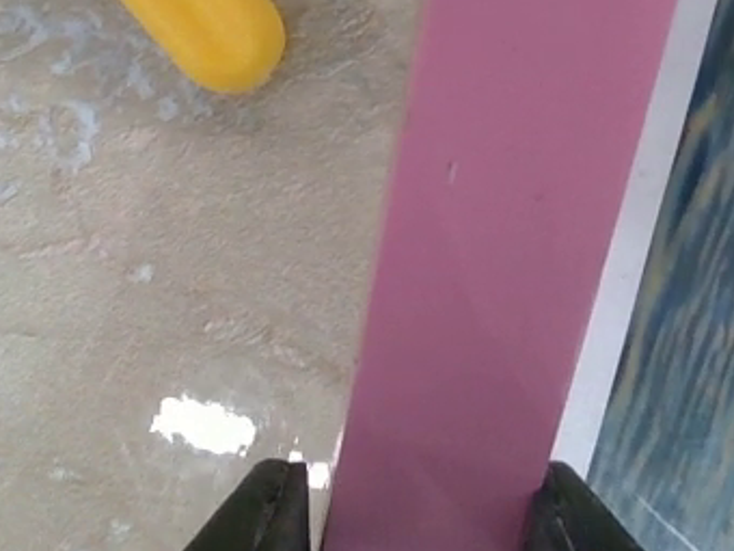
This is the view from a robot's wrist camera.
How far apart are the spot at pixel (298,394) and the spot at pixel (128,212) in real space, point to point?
0.044 m
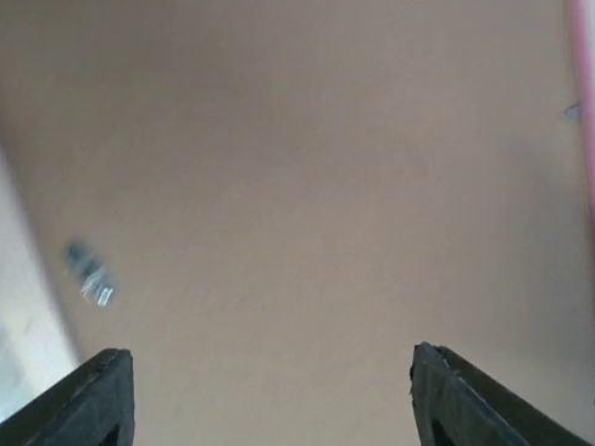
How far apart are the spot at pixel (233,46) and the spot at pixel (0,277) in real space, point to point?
0.114 m
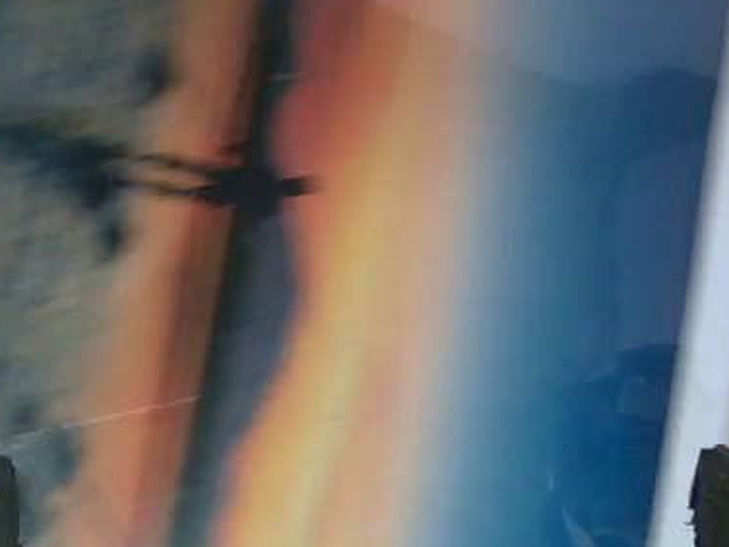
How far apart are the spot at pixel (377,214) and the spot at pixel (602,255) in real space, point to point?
0.079 m
